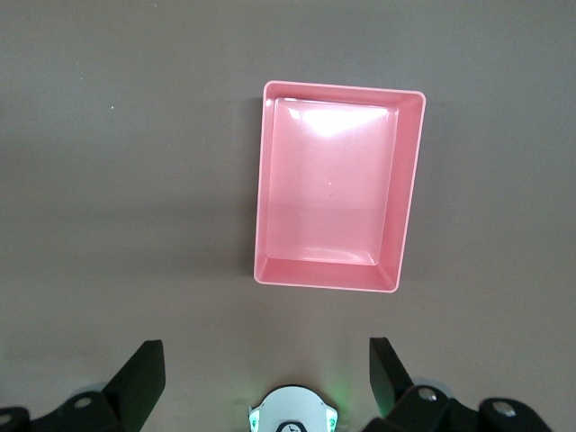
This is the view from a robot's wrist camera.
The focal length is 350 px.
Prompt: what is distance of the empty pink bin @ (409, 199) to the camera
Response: 0.556 metres.

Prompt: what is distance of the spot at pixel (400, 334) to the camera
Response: 0.707 metres.

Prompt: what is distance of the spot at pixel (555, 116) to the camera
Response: 0.605 metres.

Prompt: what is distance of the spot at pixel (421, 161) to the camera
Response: 0.628 metres.

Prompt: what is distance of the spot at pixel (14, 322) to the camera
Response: 0.721 metres.

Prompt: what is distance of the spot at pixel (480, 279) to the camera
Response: 0.676 metres.

